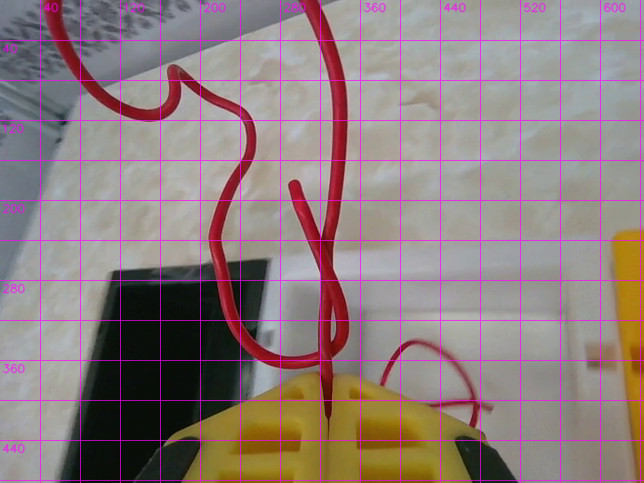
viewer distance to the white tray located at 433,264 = 13.5 cm.
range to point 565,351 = 17.0 cm.
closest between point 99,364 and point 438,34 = Point 99,364.
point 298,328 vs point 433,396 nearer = Point 298,328.
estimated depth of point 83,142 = 49.8 cm.
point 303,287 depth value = 16.4 cm.
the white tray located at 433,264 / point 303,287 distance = 5.5 cm.
